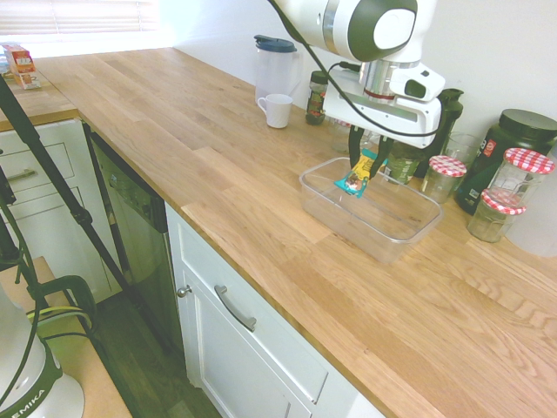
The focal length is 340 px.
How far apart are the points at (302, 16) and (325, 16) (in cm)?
4.8
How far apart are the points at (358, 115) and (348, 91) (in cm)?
4.3
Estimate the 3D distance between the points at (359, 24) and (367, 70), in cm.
12.2
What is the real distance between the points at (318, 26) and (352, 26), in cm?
6.0
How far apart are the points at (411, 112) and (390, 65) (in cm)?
8.3
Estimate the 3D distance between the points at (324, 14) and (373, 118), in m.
0.198
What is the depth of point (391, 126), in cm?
56.5
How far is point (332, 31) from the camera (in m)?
0.436
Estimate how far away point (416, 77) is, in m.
0.498
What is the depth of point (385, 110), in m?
0.561
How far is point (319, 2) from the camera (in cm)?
44.1
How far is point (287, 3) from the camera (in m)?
0.468
